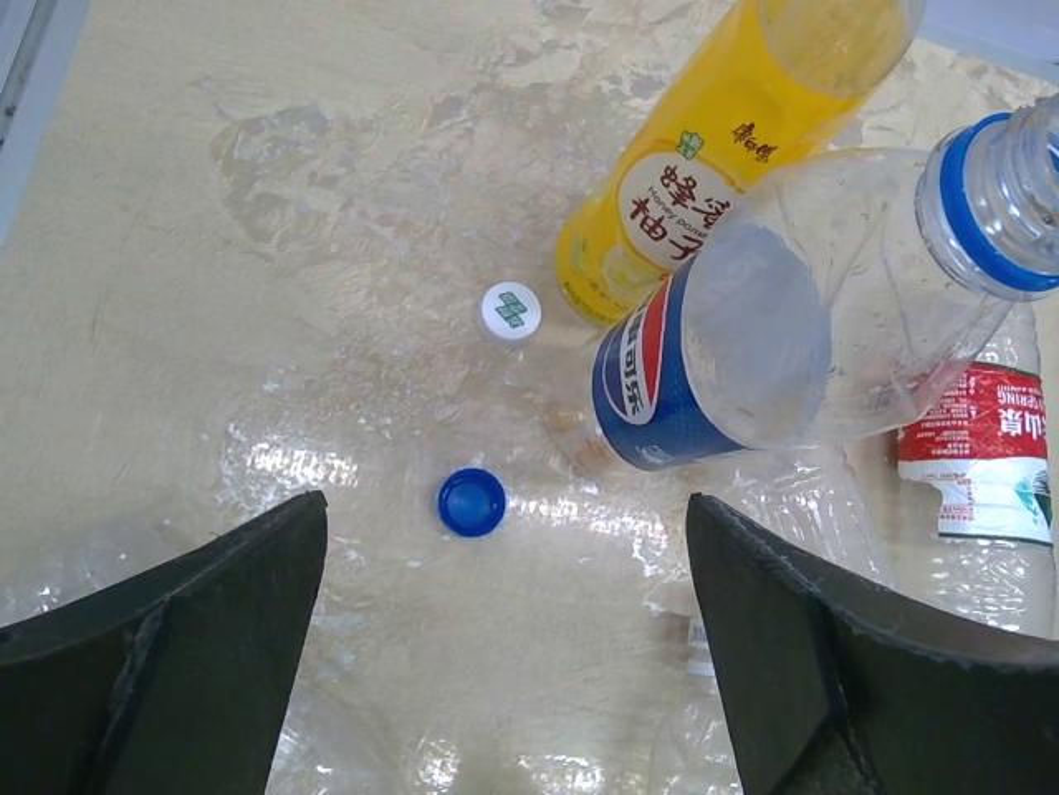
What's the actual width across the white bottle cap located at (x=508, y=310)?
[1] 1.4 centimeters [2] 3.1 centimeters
2

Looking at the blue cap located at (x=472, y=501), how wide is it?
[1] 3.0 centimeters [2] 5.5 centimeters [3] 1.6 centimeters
1

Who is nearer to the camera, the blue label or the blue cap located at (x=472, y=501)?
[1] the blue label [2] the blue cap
1

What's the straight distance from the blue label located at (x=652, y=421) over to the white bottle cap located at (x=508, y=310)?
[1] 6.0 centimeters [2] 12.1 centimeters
2

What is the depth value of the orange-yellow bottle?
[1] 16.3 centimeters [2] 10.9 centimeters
1

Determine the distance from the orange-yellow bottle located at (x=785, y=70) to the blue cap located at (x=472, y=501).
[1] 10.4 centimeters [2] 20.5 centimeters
2

